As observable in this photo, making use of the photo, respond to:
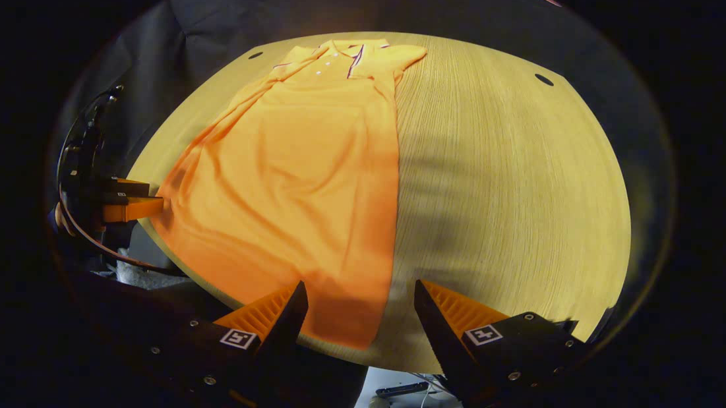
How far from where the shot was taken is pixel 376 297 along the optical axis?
0.153 meters

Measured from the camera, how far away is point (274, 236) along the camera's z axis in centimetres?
17.7

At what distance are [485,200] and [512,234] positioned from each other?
46 mm

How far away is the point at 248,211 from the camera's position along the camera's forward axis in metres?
0.187

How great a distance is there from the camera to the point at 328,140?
214 mm

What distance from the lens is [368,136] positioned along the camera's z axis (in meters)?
0.212

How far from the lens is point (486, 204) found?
17.4 centimetres

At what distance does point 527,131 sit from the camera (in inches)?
8.09

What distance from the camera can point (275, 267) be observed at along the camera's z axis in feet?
0.550

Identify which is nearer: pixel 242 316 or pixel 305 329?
pixel 242 316

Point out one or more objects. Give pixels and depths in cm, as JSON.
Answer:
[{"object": "shirt", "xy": [301, 178], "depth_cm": 19.7}, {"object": "table", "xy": [512, 178], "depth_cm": 18.1}]

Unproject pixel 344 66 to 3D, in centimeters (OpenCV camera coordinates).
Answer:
(-3.0, -27.3, 29.4)

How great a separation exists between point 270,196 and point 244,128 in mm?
134

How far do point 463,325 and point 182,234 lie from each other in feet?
0.955

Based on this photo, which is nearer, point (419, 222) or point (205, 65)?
point (419, 222)

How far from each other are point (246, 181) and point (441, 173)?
0.657 feet

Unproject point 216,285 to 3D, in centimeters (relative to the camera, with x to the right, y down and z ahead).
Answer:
(-15.2, 9.9, 16.7)

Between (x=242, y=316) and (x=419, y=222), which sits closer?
(x=242, y=316)
